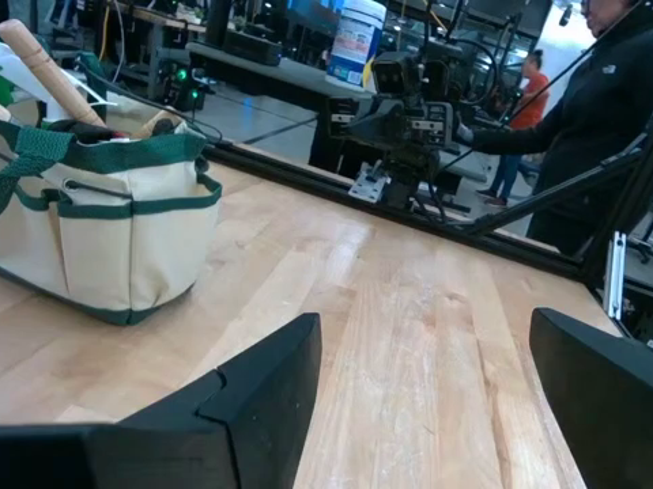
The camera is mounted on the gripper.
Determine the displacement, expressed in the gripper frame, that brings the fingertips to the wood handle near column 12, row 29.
0.256 meters left, then 0.094 meters up, then 0.224 meters forward
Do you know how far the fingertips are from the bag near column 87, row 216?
0.262 meters
